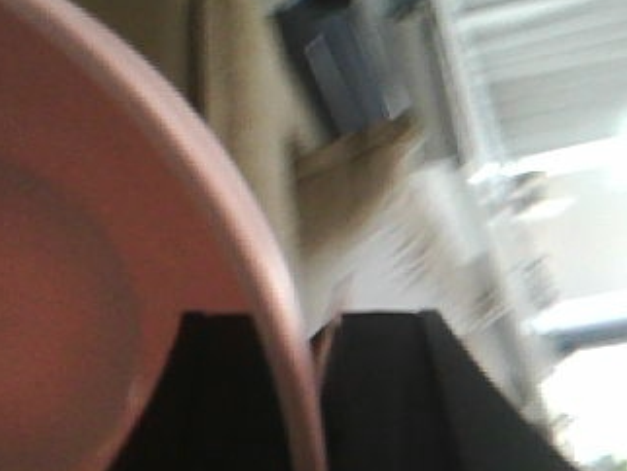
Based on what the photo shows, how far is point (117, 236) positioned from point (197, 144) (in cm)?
6.2

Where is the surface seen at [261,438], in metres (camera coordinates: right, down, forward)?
(-0.005, 0.018, 0.089)

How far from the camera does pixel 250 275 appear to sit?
0.303ft

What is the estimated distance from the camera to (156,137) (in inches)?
3.70

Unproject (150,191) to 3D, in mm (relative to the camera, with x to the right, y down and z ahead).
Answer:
(-24, -7, 143)

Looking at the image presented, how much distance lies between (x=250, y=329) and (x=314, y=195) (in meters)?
1.390

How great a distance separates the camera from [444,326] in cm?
10.9

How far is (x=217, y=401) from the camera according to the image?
0.095 metres

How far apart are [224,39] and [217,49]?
0.087 ft

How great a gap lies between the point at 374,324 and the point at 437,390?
0.016 metres

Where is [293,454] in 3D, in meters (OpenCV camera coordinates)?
(-0.002, 0.019, 0.087)

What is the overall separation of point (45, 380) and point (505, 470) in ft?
0.339

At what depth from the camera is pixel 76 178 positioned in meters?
0.150

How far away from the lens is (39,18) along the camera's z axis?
0.094 meters

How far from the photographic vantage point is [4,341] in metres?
0.164

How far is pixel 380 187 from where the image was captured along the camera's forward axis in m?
1.519

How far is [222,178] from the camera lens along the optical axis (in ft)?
0.320
